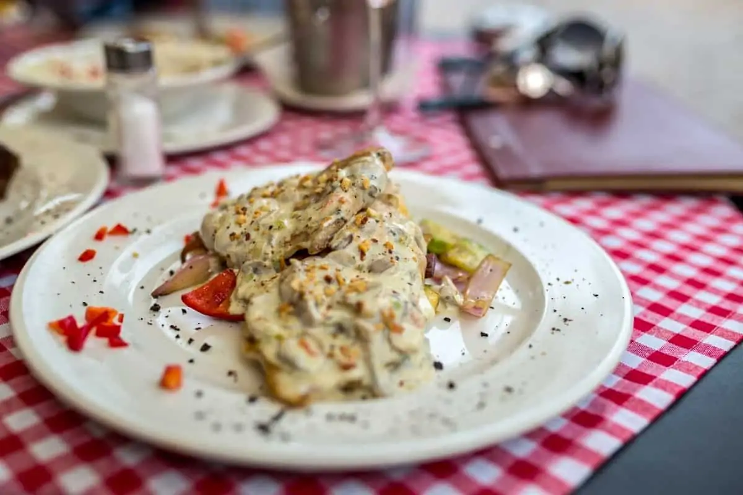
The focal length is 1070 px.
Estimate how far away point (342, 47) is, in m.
0.872
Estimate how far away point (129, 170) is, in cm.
72.1
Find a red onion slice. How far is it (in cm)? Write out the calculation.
Pixel: (186, 275)
Opposite edges: (153, 297), (211, 260)
Size in pixels = sqrt((211 - 153)**2 + (297 - 260)**2) = 69 px
Physical size ~ 3.7 cm
Depth = focal length * physical size / size in pixels = 1070 * 3.7 / 69 = 57.4 cm
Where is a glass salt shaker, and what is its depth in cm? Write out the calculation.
Pixel: (134, 111)
Opposite edges: (126, 38), (141, 185)
Size in pixels = sqrt((141 - 126)**2 + (185 - 38)**2) = 148 px
Physical size ~ 9.9 cm
Depth = focal length * physical size / size in pixels = 1070 * 9.9 / 148 = 71.6 cm
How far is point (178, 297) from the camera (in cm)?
57.1
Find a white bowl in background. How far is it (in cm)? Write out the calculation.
Pixel: (88, 75)
Opposite edges: (8, 75), (235, 70)
Size in pixels = sqrt((235 - 8)**2 + (75 - 70)**2) = 227 px
Physical size ~ 17.7 cm
Depth = focal length * physical size / size in pixels = 1070 * 17.7 / 227 = 83.4 cm
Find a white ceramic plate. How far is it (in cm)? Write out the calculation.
Pixel: (215, 401)
Opposite edges: (15, 335), (625, 339)
Size in pixels = sqrt((625 - 15)**2 + (339 - 335)**2) = 610 px
Physical size ~ 29.8 cm
Depth = focal length * physical size / size in pixels = 1070 * 29.8 / 610 = 52.3 cm
